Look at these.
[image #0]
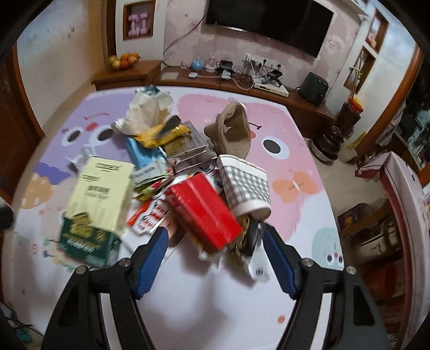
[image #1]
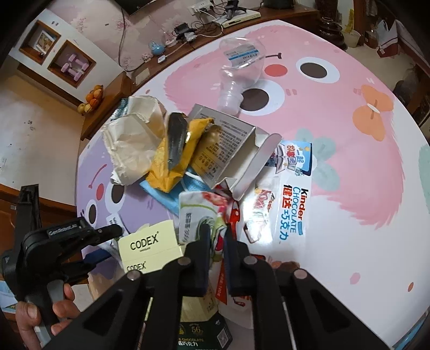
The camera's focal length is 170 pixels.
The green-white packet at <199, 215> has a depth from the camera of 0.130 m.
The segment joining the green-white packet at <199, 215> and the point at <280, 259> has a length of 0.073 m.
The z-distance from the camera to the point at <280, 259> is 0.108 m.
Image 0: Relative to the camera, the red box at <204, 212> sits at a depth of 0.155 m.
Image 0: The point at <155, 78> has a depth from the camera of 1.025 m.
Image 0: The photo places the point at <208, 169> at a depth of 0.240 m.
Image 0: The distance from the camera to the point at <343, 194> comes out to 1.213 m.
